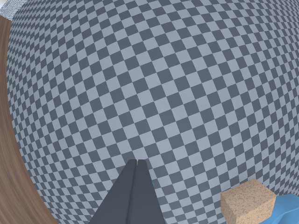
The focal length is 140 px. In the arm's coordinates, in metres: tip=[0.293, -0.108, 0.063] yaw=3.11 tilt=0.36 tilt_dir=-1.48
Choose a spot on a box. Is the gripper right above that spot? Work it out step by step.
Box: pixel (247, 203)
Going straight down, the gripper lands at: (149, 133)
Error right in the picture ≈ 0.134 m
Error up in the picture ≈ -0.093 m
Picture right, in the arm's axes = (cos(yaw), sin(yaw)) = (cos(3.11), sin(3.11)) = (-1.000, 0.032)
Picture up, in the arm's axes = (-sin(yaw), cos(yaw)) = (-0.032, -1.000)
Move = error right × picture right + error up × picture up = 0.134 × (-1.000, 0.032) + (-0.093) × (-0.032, -1.000) = (-0.131, 0.097) m
New position = tip + move = (0.293, -0.108) + (-0.131, 0.097) = (0.162, -0.011) m
Length of the move = √((-0.131)² + 0.097²) = 0.163 m
Lined up (within 0.02 m)? 0.163 ≥ 0.02, so no
